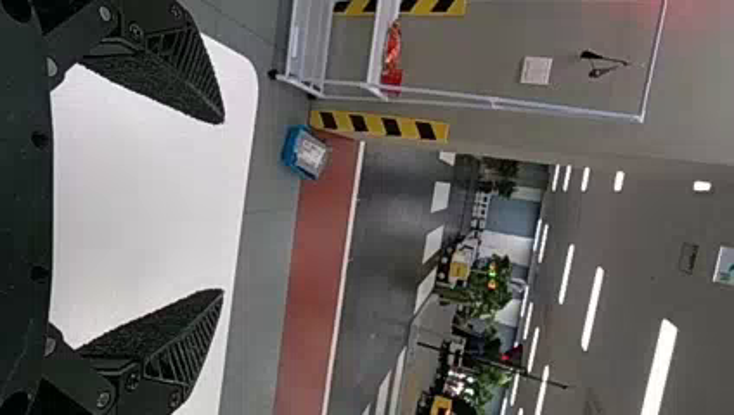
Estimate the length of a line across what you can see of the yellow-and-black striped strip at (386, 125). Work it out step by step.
Actual size ≈ 79.5 cm
Edge pixels: (310, 118), (448, 132)
Size in the image = √((448 − 310)² + (132 − 118)²) = 139 px
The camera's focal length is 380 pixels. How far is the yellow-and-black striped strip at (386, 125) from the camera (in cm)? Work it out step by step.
Distance from the camera = focal length × actual size / size in the image = 380 × 79.5 / 139 = 217.3 cm
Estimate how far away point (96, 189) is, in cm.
30.3
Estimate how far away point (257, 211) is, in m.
1.857
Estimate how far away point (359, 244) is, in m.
3.411
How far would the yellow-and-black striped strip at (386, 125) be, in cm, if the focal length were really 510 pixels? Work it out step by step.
Distance from the camera = focal length × actual size / size in the image = 510 × 79.5 / 139 = 291.7 cm
